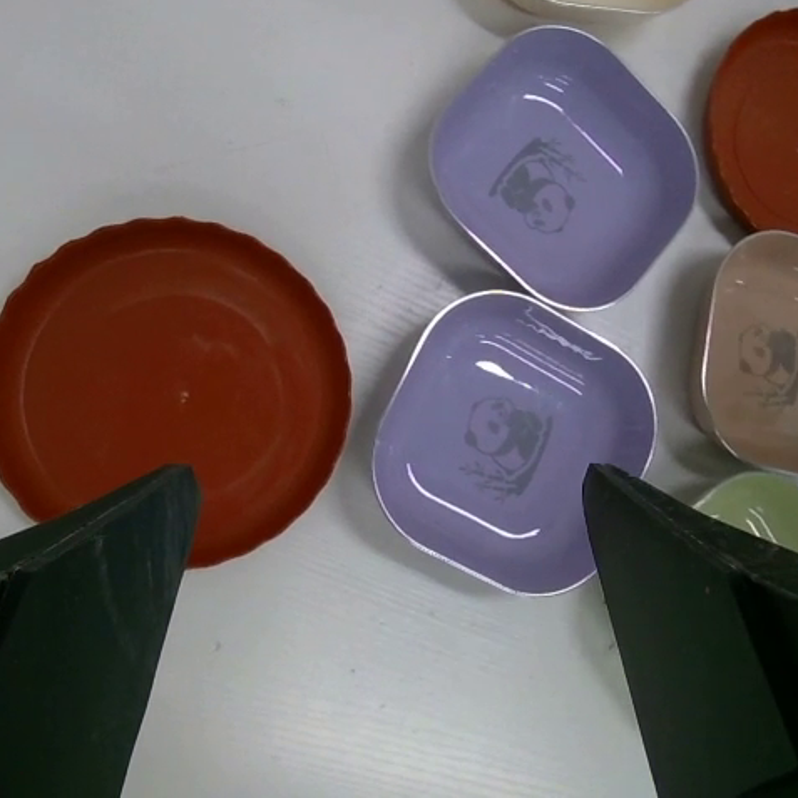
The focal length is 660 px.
Using a camera-centered coordinate system with x right, y down, z forward, where is the panda drawing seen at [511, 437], in millimeters?
(56, 18, 374)
